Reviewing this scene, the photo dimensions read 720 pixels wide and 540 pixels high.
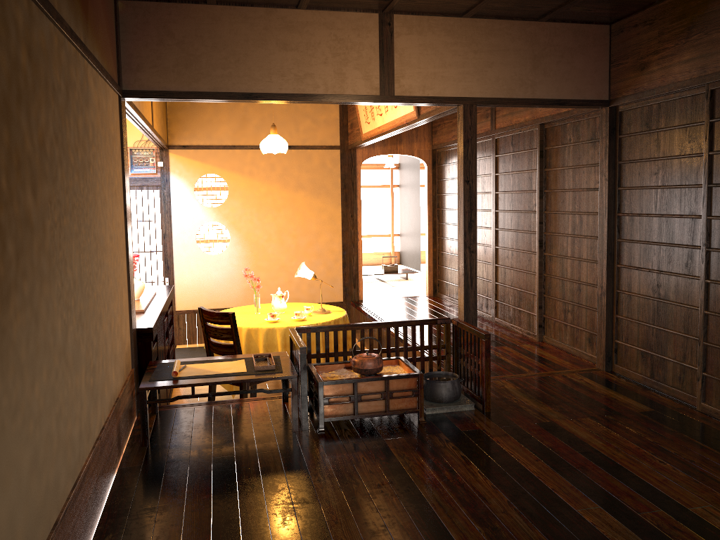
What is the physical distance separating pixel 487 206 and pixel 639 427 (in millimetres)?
3538

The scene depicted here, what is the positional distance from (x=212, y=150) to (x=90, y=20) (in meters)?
4.82

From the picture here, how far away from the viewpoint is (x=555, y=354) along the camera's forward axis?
5.34m

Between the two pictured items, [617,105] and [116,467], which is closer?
[116,467]

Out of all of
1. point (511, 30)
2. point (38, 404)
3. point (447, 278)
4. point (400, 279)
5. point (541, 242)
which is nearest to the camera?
point (38, 404)

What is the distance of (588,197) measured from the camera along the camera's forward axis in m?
5.05

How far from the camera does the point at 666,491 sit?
2832 mm

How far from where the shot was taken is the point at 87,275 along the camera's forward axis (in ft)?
8.83

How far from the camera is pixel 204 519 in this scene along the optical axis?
2.66m

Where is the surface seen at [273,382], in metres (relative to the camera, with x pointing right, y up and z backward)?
(-0.85, -1.29, -6.15)

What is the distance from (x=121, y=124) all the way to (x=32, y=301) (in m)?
2.18

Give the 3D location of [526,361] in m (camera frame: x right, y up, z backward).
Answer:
(1.37, -0.90, -5.13)

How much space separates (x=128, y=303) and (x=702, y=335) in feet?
11.6

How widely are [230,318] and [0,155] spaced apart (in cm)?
315

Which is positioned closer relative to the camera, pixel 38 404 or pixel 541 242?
pixel 38 404

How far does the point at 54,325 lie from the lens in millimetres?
2121

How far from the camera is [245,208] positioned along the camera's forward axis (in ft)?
25.9

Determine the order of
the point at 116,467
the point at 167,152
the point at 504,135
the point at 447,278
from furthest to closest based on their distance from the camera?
the point at 447,278, the point at 167,152, the point at 504,135, the point at 116,467

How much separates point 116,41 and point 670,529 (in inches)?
151

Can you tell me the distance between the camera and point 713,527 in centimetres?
252

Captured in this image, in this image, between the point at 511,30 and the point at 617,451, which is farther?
the point at 511,30

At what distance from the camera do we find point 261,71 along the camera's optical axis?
4.04m

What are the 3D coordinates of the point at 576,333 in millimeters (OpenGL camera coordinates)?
(1835, -693, -5289)
